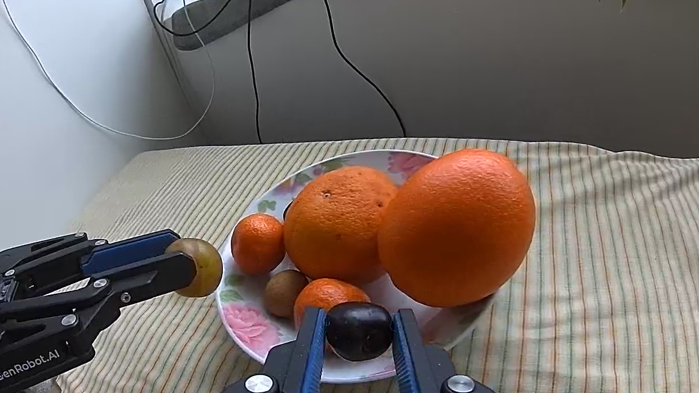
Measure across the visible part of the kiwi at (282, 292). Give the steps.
Physical size ≈ 2.9 cm
Edge pixels: (273, 315), (293, 269)
Size in pixels = sqrt((293 - 273)^2 + (315 - 269)^2) = 50 px
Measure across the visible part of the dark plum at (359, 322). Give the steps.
Physical size ≈ 2.1 cm
Edge pixels: (359, 301), (359, 361)
Size in pixels = 361 - 301 = 60 px
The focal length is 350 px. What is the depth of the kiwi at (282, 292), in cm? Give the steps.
Depth = focal length * physical size / size in pixels = 350 * 2.9 / 50 = 20.3 cm
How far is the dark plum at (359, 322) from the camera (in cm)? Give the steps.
Depth = focal length * physical size / size in pixels = 350 * 2.1 / 60 = 12.2 cm
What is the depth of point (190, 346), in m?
0.209
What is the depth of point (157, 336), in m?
0.222
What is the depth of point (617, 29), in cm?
28.1
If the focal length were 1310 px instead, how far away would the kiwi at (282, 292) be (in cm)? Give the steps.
Depth = focal length * physical size / size in pixels = 1310 * 2.9 / 50 = 76.0 cm
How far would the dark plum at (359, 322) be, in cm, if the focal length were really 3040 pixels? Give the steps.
Depth = focal length * physical size / size in pixels = 3040 * 2.1 / 60 = 106.4 cm
